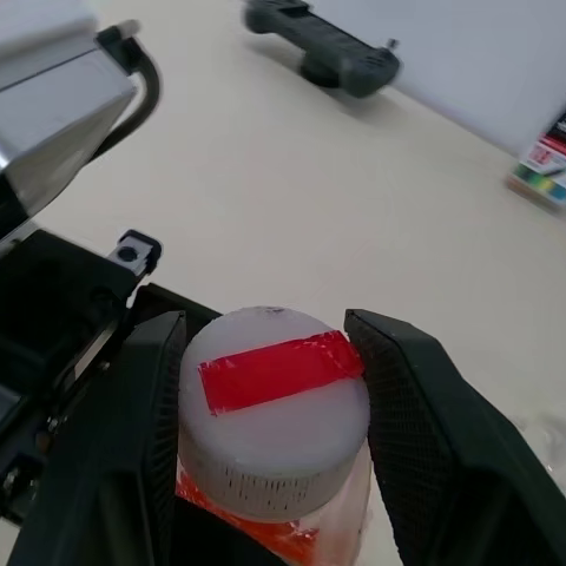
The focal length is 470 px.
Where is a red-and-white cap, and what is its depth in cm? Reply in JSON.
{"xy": [275, 389], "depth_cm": 8.5}
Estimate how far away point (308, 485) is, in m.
0.082
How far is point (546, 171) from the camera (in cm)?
48.8
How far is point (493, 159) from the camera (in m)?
0.560
